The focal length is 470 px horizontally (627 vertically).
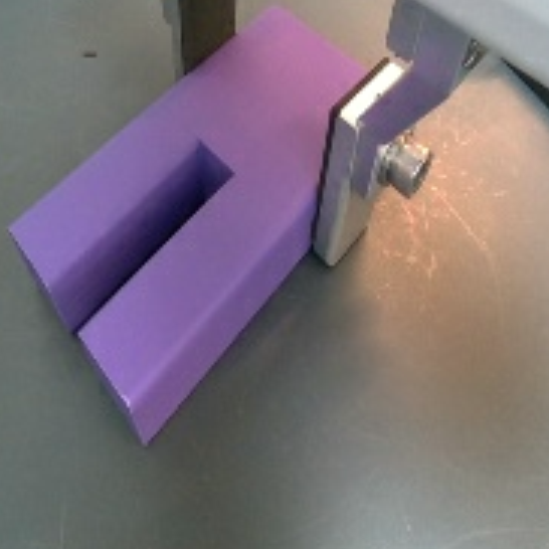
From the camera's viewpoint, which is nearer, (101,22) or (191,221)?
(191,221)

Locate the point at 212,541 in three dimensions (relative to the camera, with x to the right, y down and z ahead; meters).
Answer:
(-0.014, 0.045, 0.106)

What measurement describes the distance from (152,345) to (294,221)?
4.6 centimetres

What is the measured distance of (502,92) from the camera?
0.567 ft

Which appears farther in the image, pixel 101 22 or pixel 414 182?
pixel 101 22

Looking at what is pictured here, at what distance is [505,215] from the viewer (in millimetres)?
149

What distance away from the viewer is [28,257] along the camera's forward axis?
0.388 ft

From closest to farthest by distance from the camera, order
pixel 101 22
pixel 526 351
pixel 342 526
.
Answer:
pixel 342 526
pixel 526 351
pixel 101 22

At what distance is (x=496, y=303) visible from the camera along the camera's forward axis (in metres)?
0.14

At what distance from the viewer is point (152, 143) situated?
13.7cm

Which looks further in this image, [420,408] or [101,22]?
[101,22]

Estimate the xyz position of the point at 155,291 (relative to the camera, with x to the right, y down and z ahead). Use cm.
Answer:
(-3.0, 0.3, 11.7)

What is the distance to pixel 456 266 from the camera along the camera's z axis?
0.459ft

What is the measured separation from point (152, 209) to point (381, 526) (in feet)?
0.28

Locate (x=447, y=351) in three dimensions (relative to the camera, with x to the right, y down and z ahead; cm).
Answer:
(4.5, 1.5, 12.8)

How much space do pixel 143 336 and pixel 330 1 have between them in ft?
0.45

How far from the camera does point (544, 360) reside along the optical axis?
0.13 m

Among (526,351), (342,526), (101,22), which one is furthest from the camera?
(101,22)

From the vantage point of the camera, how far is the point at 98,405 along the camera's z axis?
11.7cm

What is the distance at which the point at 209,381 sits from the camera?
0.399 feet

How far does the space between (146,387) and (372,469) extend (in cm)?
5.5

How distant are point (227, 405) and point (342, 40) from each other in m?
0.12

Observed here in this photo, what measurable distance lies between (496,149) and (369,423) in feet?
0.29
